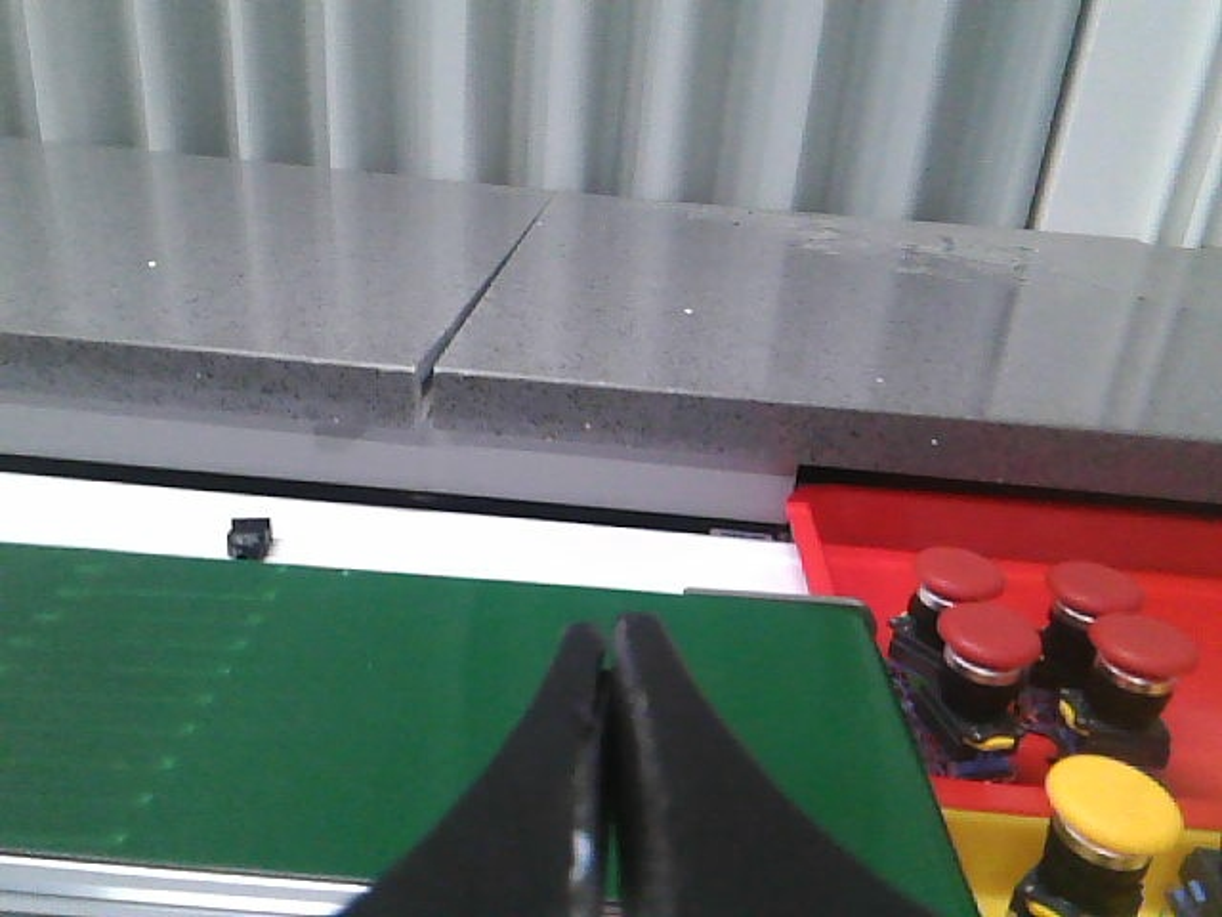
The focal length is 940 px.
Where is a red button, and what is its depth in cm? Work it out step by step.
Location: (986, 635)
Edge pixels: (942, 637), (1037, 637)
Apparent size = 1037 − 942 = 95 px
Actual size ≈ 3.5 cm
Depth = focal length × actual size / apparent size = 940 × 3.5 / 95 = 34.6 cm
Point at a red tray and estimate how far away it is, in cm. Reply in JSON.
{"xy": [860, 535], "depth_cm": 56.1}
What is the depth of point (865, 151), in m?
1.018
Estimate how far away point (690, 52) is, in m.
0.972
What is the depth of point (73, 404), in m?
0.560
